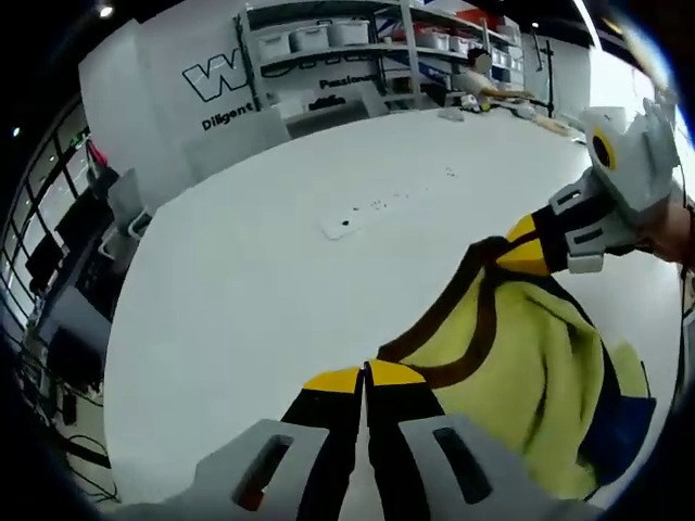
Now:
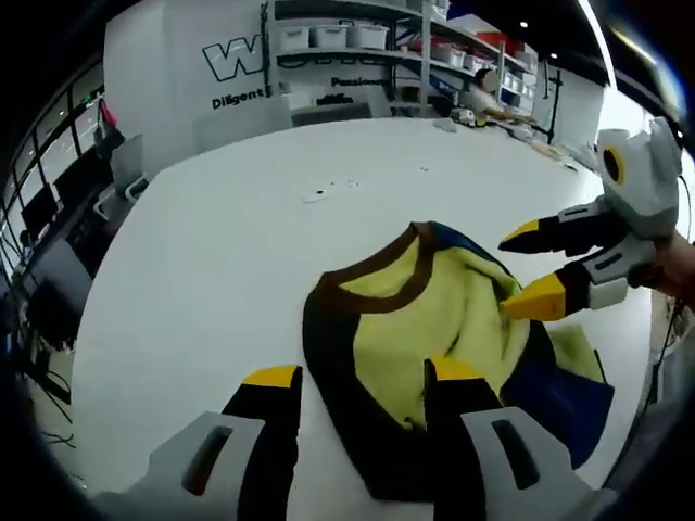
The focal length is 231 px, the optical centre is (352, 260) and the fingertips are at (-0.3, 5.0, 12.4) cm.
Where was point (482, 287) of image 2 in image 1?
[558, 331]
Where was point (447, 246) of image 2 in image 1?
[511, 284]
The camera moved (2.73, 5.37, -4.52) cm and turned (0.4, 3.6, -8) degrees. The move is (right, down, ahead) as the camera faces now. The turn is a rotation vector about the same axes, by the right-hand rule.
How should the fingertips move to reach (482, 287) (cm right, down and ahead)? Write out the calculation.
In image 1: (558, 331)
Lens distortion: too large to triangulate
Depth ≈ 18.1 cm
Right of the camera ≈ 11.6 cm
Down from the camera ≈ 2.3 cm
From the fingertips = (right, down, depth) - fingertips = (11.6, 2.3, 18.1) - (-0.3, 5.0, 12.4) = (11.9, -2.7, 5.7) cm
If I closed now, would that point be between the fingertips? no
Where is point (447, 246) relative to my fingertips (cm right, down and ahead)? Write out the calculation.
In image 1: (511, 284)
Lens distortion: too large to triangulate
Depth ≈ 22.4 cm
Right of the camera ≈ 9.9 cm
Down from the camera ≈ -1.4 cm
From the fingertips = (right, down, depth) - fingertips = (9.9, -1.4, 22.4) - (-0.3, 5.0, 12.4) = (10.2, -6.4, 10.0) cm
If I closed now, would that point be between the fingertips? no
